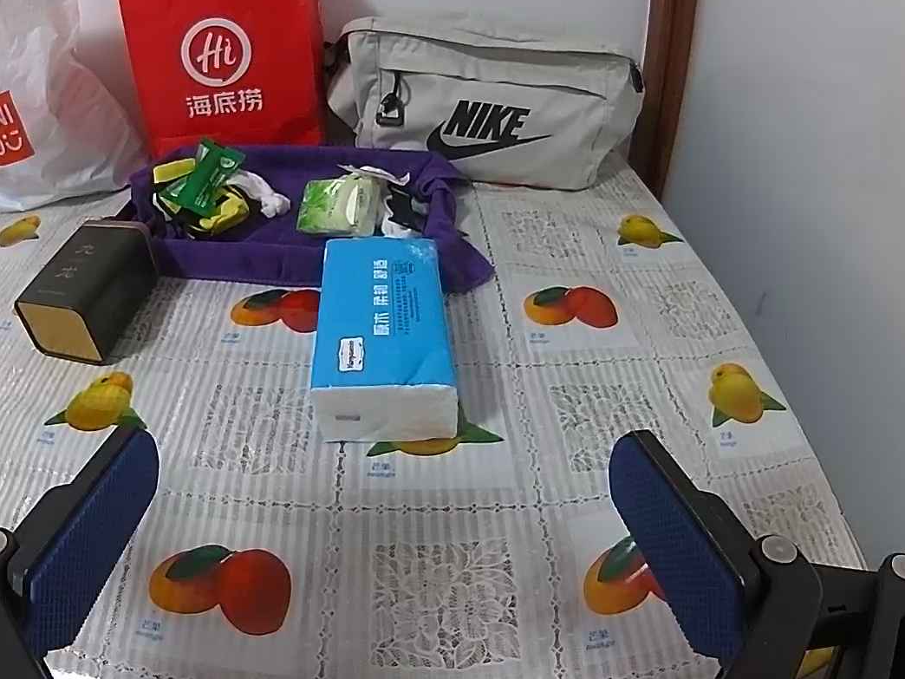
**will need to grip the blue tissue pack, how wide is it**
Roughly 8.5 centimetres.

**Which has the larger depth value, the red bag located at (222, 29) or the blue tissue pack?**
The farther one is the red bag.

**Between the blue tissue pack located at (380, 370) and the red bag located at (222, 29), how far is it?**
45.2 centimetres

